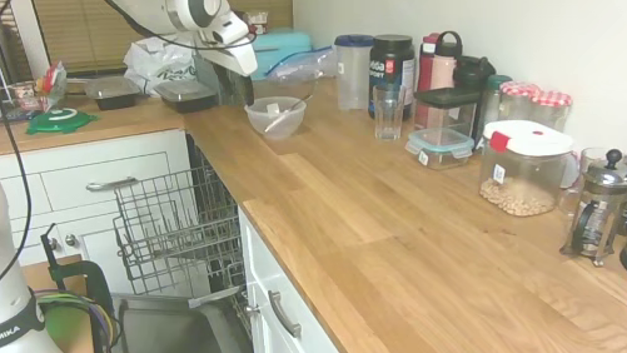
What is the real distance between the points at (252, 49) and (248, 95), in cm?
12.9
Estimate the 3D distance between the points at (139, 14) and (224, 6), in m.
0.178
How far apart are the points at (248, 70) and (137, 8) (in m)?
0.245
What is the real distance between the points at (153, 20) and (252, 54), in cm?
20.8
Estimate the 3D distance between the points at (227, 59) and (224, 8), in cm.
10.9
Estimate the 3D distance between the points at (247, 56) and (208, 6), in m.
0.137
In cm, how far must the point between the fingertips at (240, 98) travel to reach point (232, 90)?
4.0
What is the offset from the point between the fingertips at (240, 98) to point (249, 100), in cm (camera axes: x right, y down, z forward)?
2.9, 1.6, -4.0
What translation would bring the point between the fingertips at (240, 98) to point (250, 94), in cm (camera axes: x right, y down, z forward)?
3.3, 0.3, -4.8
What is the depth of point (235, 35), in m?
1.021
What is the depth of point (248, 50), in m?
1.048
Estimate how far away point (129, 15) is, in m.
0.933
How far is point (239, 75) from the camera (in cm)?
111.0
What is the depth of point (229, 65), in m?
1.099
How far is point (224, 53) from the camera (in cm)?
108.5
